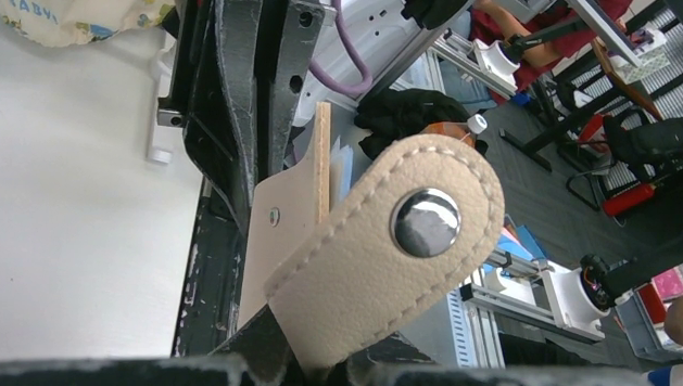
Pixel <130, 153> has a depth from the camera of 61.4 cm.
Seen from the camera, pixel <434, 50> lies at a depth of 140.7 cm.
The distance from pixel <128, 93> to pixel <640, 87> is 346.7 cm.
Of the two, pixel <640, 87> and pixel <128, 93>, the one nearest the camera is pixel <128, 93>.
As far as I can tell, pixel <371, 204> is 6.5 cm from the camera.
The camera depth at pixel <184, 116> is 26.9 cm.
